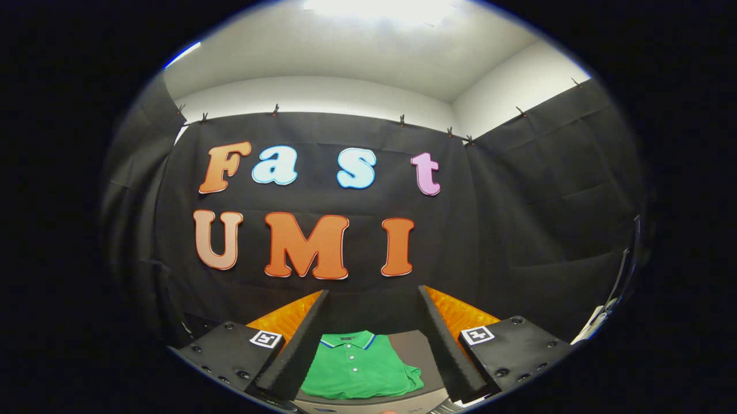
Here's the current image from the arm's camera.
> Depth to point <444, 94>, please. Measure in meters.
Around 2.01 m
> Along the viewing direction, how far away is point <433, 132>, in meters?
Around 1.37 m
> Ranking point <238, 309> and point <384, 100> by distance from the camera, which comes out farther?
Point <384, 100>
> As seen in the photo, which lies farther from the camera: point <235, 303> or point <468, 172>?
Point <468, 172>
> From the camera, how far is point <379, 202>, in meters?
Around 1.01 m
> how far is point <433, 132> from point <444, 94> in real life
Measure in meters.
Around 1.43 m
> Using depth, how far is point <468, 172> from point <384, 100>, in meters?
Around 1.32 m
